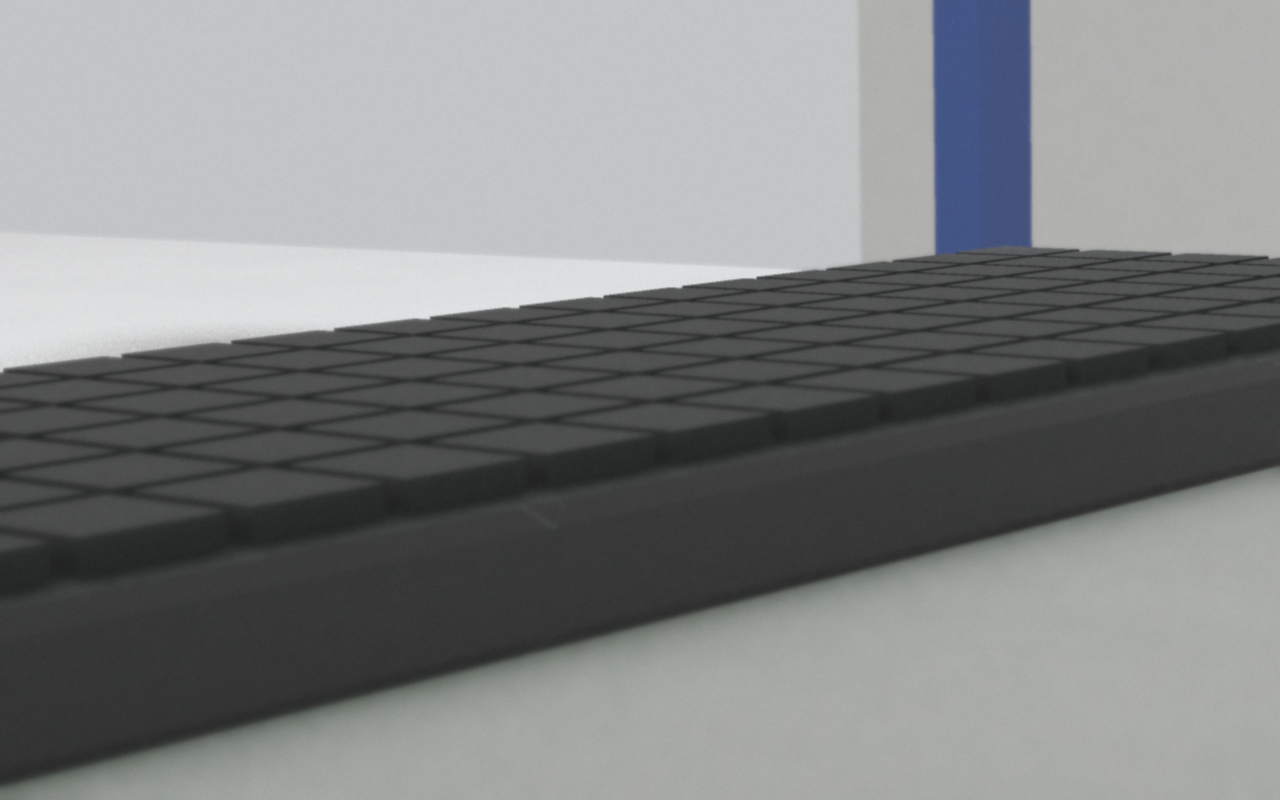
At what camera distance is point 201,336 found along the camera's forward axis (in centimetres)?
57.9

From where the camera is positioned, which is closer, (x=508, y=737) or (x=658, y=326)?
(x=508, y=737)

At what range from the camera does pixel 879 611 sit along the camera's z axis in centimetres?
29.2

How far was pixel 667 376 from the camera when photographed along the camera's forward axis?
1.151ft

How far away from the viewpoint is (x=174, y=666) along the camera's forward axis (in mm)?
240

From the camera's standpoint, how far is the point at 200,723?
243 millimetres

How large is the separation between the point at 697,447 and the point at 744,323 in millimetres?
107

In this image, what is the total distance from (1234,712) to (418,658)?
0.232ft

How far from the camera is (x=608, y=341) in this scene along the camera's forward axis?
389 millimetres

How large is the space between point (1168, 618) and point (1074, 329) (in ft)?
0.362

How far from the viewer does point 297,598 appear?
0.250 meters

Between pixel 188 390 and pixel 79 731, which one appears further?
pixel 188 390

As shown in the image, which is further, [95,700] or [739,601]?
[739,601]

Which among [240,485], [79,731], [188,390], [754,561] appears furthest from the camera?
[188,390]

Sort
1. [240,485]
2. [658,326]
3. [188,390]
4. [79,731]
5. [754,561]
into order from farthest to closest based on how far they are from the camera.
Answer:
[658,326] → [188,390] → [754,561] → [240,485] → [79,731]

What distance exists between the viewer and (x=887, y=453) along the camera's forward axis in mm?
314

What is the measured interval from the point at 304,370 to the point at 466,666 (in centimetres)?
10.4

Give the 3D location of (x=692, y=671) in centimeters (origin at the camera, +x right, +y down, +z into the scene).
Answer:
(0.5, 2.4, 26.7)

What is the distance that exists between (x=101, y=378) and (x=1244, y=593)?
14.3cm

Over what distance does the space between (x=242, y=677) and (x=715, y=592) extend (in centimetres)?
6.2

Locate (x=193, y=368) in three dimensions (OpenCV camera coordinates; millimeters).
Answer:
(-56, -4, 368)

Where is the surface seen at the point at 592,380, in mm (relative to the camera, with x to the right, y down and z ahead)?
(-6, -2, 348)

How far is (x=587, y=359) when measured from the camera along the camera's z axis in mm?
368
